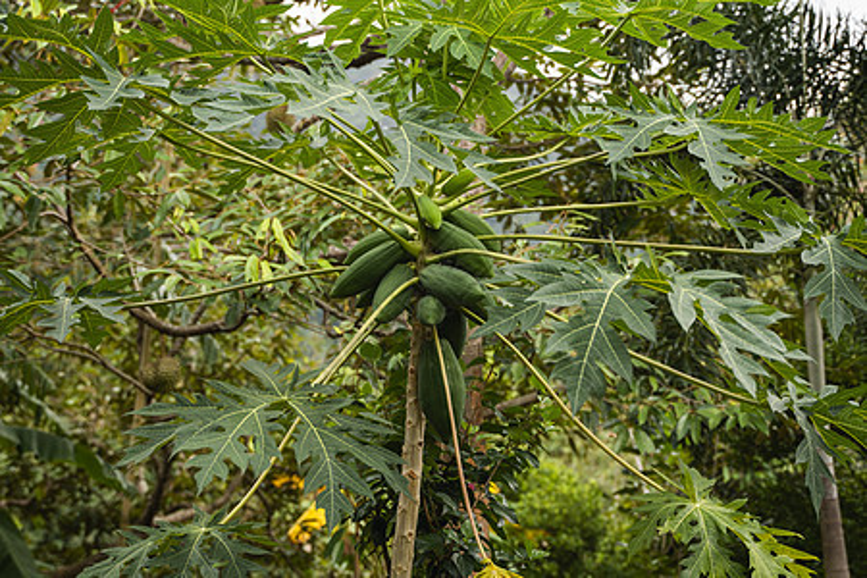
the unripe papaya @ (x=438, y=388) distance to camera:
2.17 m.
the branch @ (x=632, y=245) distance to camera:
2.24 m.
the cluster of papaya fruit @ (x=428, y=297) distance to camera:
2.16 m.
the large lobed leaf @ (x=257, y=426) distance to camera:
1.94 m.
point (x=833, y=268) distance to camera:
2.12 m.
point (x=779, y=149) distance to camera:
2.16 m.
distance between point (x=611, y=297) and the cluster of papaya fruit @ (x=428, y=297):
0.43 m.
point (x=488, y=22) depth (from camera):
2.09 m.
